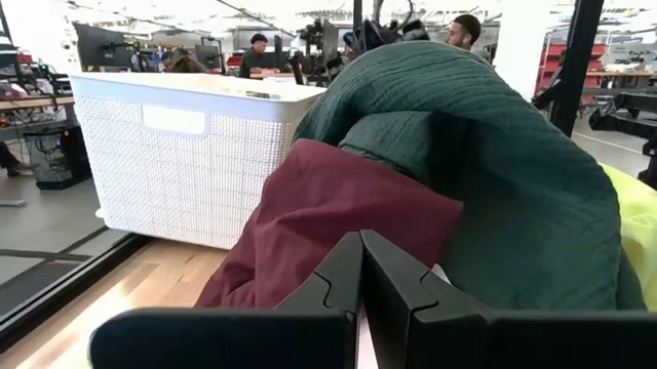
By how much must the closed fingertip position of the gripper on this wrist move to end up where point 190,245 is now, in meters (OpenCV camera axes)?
(-0.228, 0.071, 0.403)

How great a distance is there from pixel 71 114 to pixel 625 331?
4.44m

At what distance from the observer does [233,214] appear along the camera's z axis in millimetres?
457

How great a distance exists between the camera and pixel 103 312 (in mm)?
366

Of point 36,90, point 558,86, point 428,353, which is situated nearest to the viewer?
point 428,353

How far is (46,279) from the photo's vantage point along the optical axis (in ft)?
6.17

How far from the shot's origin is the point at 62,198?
311.1cm

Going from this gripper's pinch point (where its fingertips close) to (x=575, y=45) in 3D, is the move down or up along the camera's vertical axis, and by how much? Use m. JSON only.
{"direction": "up", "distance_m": 0.295}

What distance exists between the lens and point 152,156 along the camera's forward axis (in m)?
0.43

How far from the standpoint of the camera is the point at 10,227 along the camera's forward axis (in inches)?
99.81

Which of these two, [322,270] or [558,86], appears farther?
[558,86]

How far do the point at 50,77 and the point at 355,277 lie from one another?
435.4cm

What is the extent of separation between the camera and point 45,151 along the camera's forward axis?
329.4 cm

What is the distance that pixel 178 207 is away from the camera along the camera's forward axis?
464 millimetres

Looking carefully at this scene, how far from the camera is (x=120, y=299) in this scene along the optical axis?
0.39 m

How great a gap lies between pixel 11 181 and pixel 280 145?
4594 mm

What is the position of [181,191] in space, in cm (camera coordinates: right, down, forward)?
(-20.4, 0.5, 45.2)

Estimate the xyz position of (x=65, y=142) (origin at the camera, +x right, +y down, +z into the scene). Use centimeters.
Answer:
(-269.9, -45.3, 333.7)

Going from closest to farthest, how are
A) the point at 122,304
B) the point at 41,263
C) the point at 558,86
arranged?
the point at 122,304 → the point at 558,86 → the point at 41,263

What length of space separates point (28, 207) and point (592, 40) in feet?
12.87

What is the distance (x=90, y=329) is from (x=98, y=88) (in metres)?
0.28

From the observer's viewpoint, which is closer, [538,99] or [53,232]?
[538,99]

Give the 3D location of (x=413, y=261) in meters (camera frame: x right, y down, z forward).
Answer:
(0.020, 0.018, 0.079)

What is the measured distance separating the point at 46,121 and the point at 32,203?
96.2 cm

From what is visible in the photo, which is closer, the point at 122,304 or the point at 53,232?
the point at 122,304

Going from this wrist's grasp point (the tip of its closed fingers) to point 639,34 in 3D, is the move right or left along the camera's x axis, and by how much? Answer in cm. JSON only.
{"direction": "right", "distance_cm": 344.8}

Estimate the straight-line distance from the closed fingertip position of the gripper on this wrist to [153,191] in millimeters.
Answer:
432
